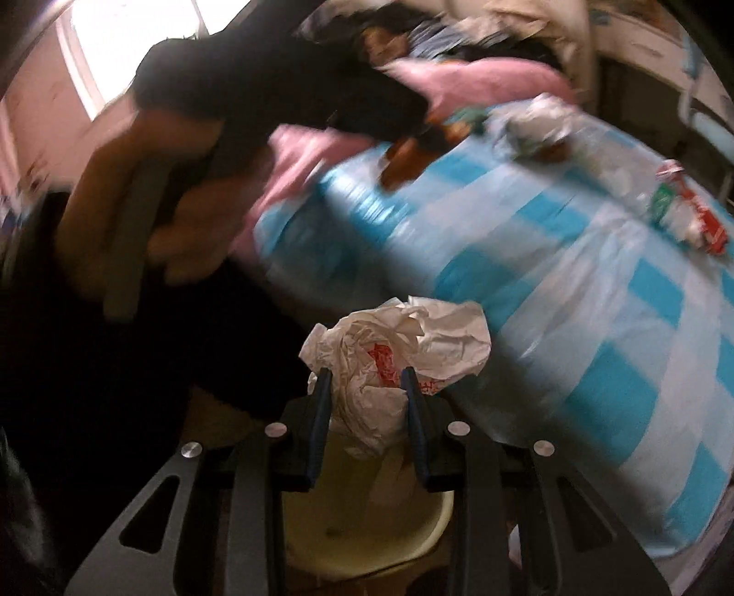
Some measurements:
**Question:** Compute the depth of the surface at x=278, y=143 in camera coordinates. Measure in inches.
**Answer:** 13.4 inches

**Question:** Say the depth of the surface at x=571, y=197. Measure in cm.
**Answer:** 20.2 centimeters

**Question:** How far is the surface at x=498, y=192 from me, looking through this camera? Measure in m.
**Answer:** 0.221 meters

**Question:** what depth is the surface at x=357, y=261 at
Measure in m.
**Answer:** 0.342 meters

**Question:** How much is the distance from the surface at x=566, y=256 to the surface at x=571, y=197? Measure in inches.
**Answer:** 3.5 inches

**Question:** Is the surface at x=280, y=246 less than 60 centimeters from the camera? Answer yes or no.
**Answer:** yes

